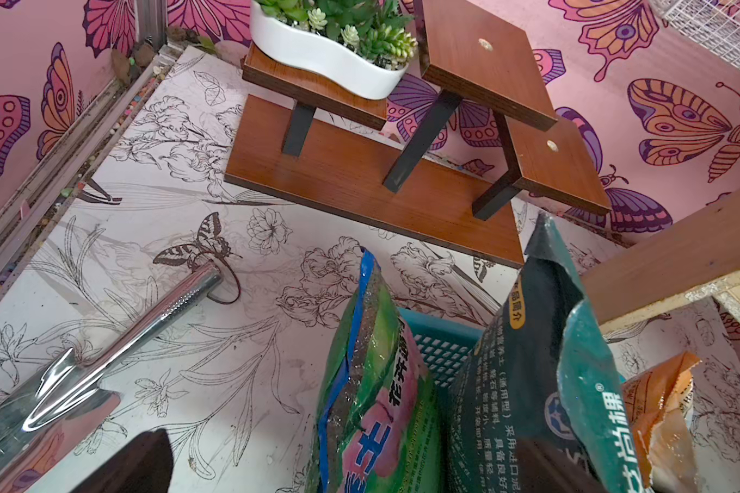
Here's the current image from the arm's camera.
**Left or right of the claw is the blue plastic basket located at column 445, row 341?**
right

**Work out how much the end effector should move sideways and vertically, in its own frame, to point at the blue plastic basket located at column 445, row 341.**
right: 0.095 m, down: 0.140 m

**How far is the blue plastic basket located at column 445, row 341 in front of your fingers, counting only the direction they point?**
roughly 0.206 m

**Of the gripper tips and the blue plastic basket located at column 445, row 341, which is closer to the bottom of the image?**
the gripper tips

